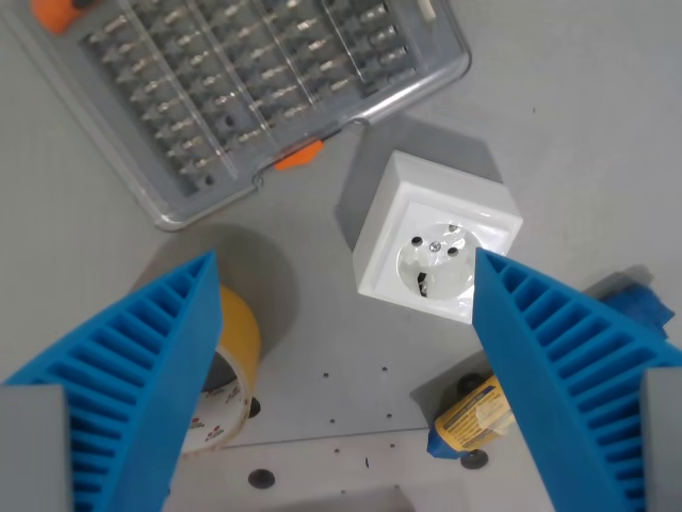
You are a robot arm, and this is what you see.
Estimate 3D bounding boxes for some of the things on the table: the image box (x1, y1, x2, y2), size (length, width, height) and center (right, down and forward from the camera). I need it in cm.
- white power socket: [353, 151, 523, 323], [6.3, 6.0, 5.2], [4.5, -1.2, 32.2] cm

